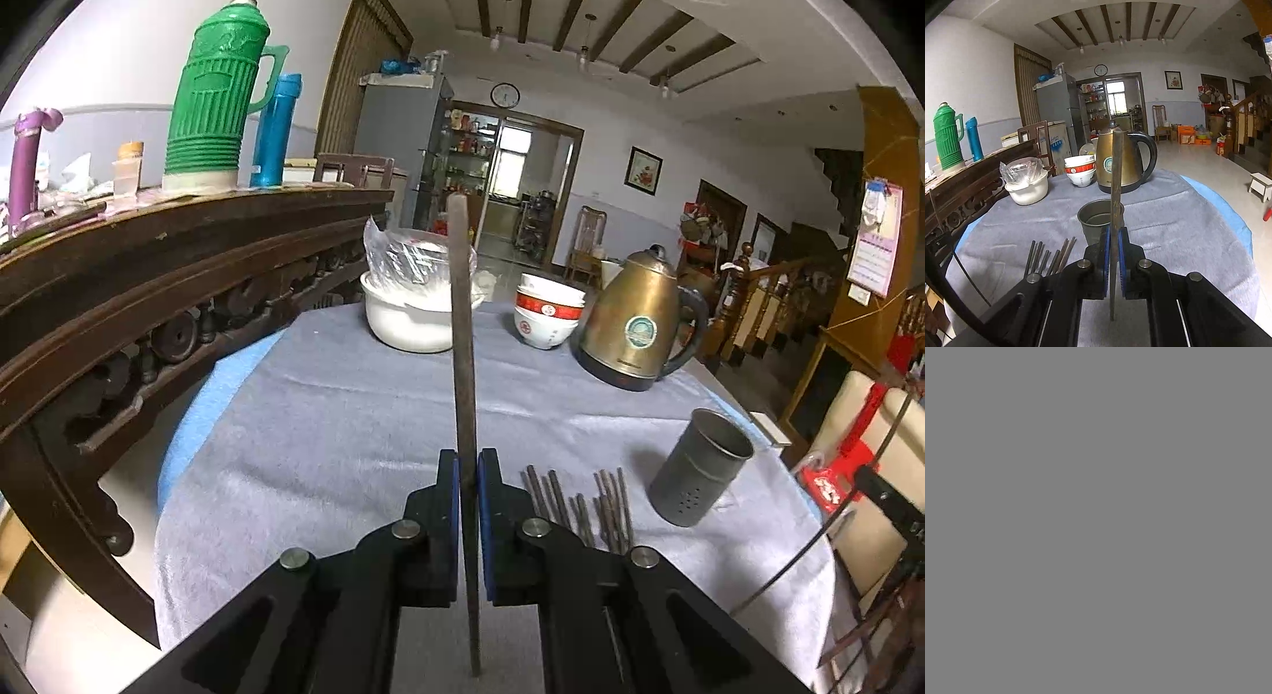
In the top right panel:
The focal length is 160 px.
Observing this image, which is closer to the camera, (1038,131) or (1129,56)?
(1038,131)

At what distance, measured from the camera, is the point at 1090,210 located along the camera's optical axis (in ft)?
0.996

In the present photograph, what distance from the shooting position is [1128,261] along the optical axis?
0.079 meters

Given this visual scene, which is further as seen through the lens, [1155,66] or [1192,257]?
[1155,66]

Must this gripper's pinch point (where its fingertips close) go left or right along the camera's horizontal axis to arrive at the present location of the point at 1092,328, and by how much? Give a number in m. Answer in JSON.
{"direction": "left", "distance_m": 0.026}

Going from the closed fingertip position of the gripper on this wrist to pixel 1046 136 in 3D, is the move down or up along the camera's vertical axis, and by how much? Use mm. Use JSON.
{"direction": "up", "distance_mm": 446}

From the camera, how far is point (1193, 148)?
3.265 m

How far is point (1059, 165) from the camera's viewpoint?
231.9 cm

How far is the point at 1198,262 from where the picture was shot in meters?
0.224

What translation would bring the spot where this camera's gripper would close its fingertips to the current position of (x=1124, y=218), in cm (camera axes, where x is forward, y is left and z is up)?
(28.2, -5.4, -6.7)

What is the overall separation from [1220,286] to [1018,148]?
1022 millimetres

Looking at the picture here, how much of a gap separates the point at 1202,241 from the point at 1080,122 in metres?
3.389

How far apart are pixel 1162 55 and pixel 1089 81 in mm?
2227

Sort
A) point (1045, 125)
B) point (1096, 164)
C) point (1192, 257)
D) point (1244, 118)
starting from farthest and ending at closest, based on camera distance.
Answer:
point (1244, 118) > point (1045, 125) > point (1096, 164) > point (1192, 257)

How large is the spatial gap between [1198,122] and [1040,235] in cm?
505.9

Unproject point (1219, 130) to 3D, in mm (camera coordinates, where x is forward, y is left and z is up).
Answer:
(3529, -3268, 1278)

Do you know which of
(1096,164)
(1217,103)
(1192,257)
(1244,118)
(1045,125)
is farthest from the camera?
(1217,103)

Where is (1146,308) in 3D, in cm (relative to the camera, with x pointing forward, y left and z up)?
(17.4, -6.7, -19.9)

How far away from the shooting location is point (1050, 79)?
263.4 cm

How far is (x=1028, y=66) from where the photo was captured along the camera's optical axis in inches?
97.70

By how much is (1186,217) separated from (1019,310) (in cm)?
40.1

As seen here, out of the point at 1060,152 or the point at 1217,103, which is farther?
the point at 1217,103

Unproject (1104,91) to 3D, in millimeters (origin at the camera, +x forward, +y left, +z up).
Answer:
(4378, -127, 2396)

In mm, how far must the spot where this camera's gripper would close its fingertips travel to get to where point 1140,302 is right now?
167

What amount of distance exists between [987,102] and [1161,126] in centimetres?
411.8

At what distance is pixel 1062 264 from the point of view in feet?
0.941

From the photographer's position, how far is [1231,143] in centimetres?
228.0
